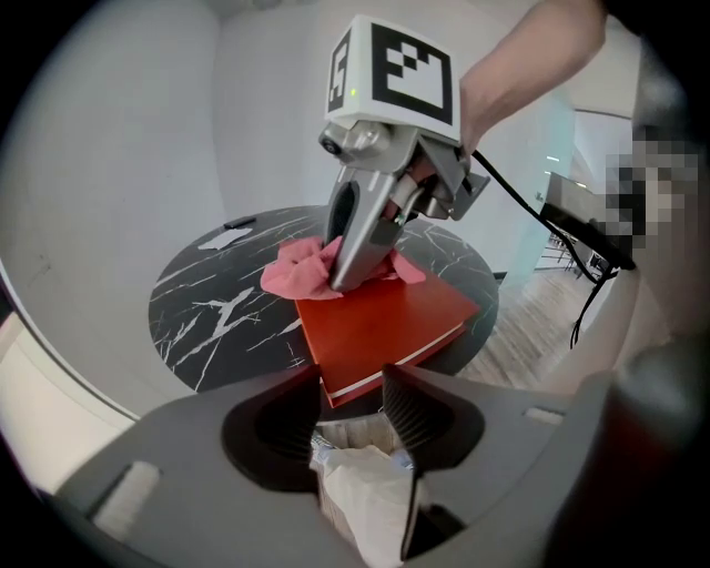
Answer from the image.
What is the true 3D distance from pixel (276, 168) to the book located at (382, 327) (mm)?
1034 mm.
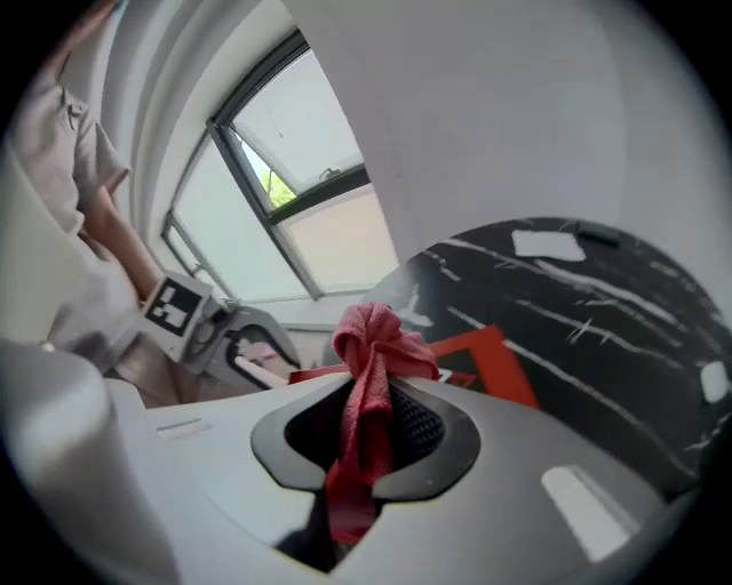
What is the true 3D distance from the pink cloth located at (372, 336) to pixel (482, 309) (mm)?
189 mm.
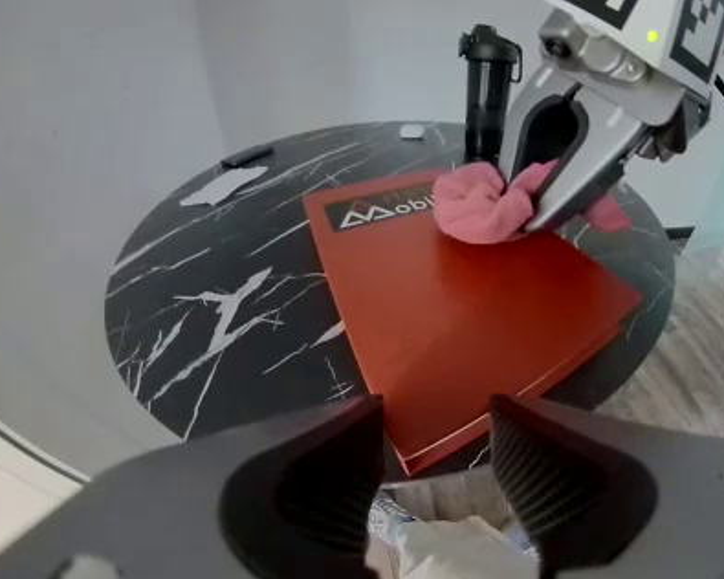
What is the true 3D distance from pixel (451, 365) to the book located at (479, 325) (mm)?
29 mm.
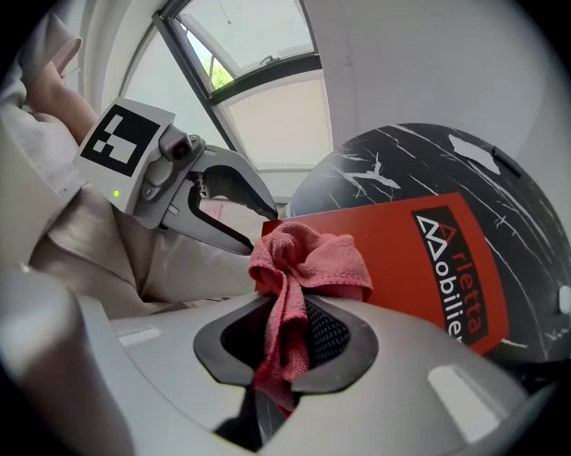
What is the true 3D distance from pixel (360, 113) to the cloth located at (300, 261) (mm)?
660 mm.
